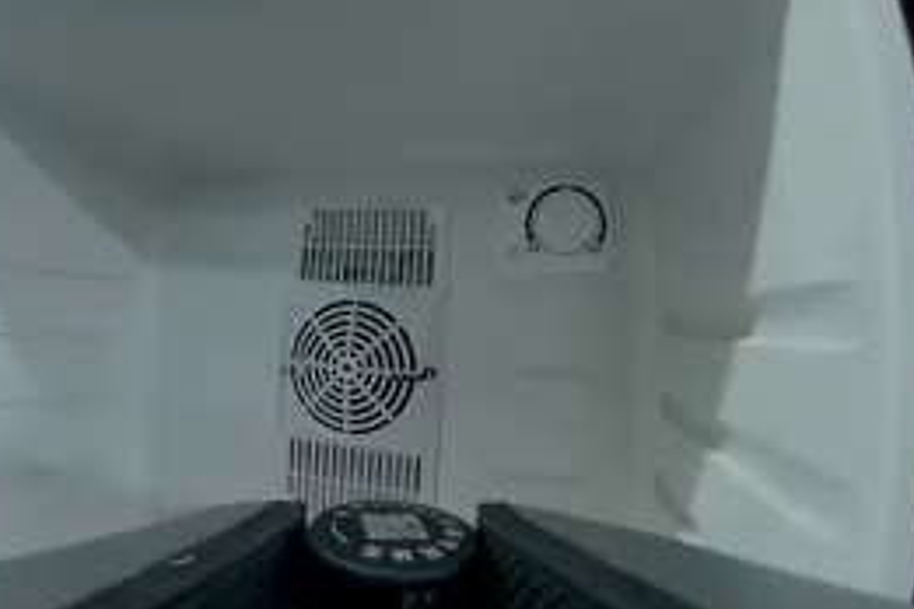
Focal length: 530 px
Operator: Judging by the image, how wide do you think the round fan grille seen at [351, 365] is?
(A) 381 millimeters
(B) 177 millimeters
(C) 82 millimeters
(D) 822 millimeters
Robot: (C) 82 millimeters
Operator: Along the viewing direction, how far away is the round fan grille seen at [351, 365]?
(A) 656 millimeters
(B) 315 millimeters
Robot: (B) 315 millimeters
